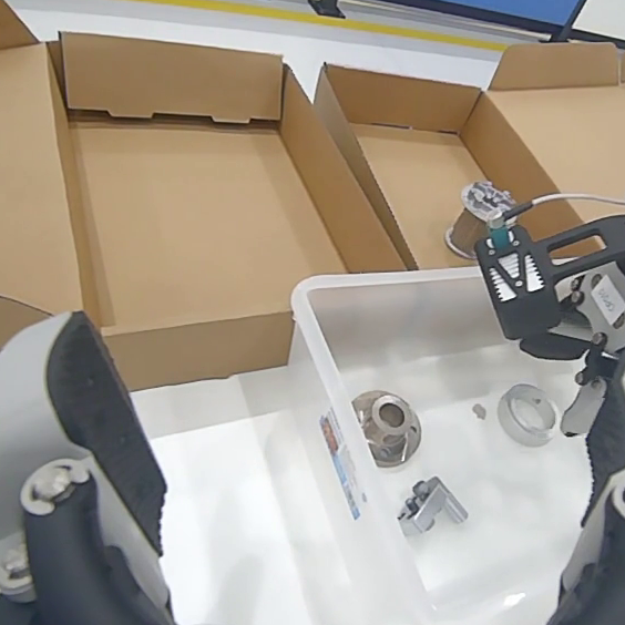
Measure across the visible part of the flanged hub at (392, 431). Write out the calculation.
Physical size ~ 5.3 cm
Endpoints: (376, 391), (405, 462)
Apparent size = sqrt((405 - 376)**2 + (462 - 391)**2) = 77 px
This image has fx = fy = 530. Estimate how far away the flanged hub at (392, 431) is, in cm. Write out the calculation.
Depth = focal length * physical size / apparent size = 530 * 5.3 / 77 = 36.5 cm
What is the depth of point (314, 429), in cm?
34.1
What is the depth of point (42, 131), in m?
0.384
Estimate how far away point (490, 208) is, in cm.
46.7
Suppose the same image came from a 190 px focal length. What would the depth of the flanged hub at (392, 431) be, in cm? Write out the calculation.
Depth = focal length * physical size / apparent size = 190 * 5.3 / 77 = 13.1 cm
